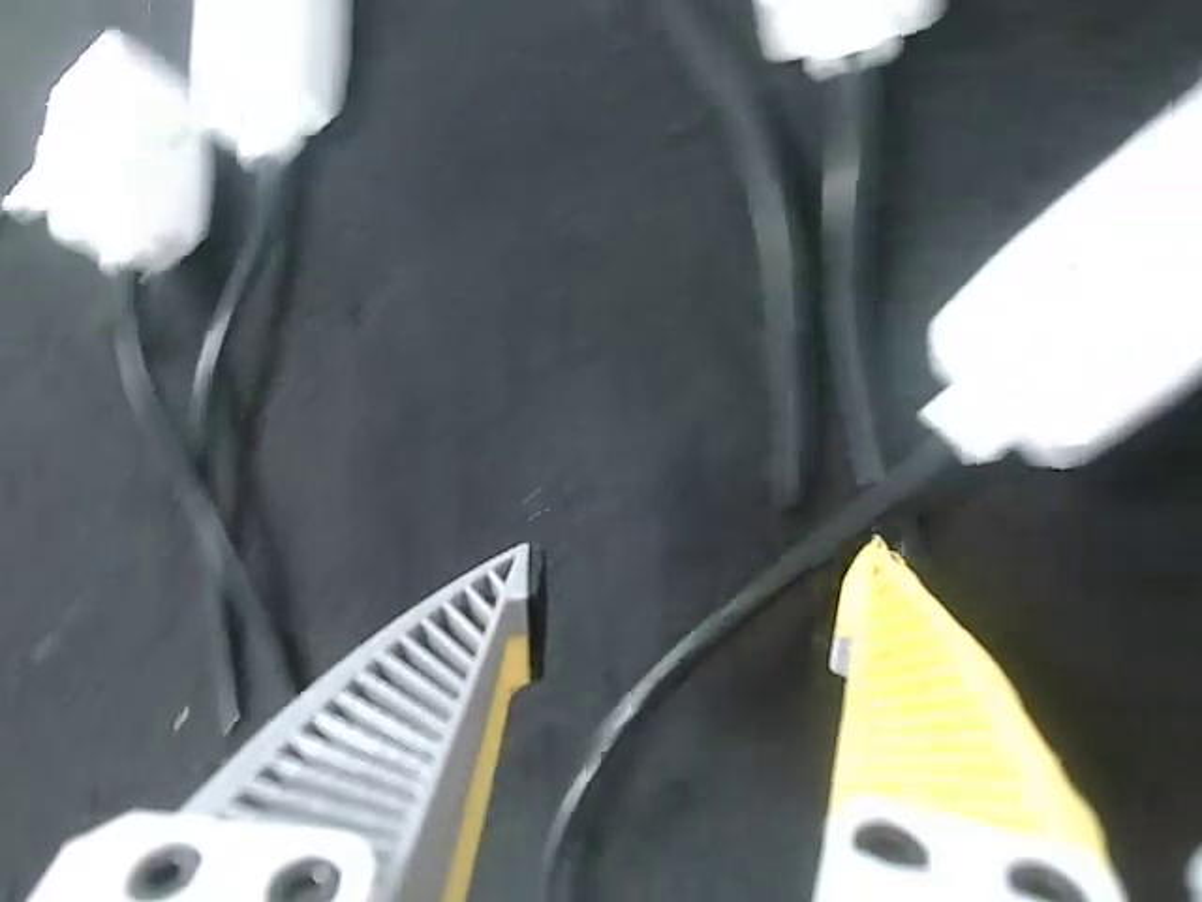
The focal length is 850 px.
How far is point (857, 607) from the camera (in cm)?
11.0
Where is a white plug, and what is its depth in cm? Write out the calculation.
Location: (1088, 322)
Endpoints: (1035, 220), (1179, 391)
Apparent span = sqrt((1179 - 1035)^2 + (391 - 220)^2) = 224 px
True span: about 3.3 cm
Depth = focal length * true span / apparent span = 850 * 3.3 / 224 = 12.5 cm
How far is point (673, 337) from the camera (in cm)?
16.4
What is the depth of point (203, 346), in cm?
20.7
